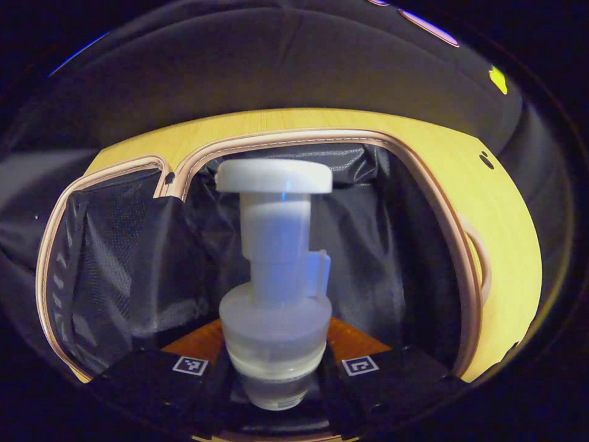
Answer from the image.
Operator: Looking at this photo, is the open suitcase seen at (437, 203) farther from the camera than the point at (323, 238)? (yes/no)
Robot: No
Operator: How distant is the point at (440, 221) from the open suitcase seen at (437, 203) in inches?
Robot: 0.7 inches
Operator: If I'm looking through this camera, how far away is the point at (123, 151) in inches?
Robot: 11.3 inches
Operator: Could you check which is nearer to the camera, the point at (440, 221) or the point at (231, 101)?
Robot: The point at (440, 221)
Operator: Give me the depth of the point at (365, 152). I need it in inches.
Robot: 7.9 inches
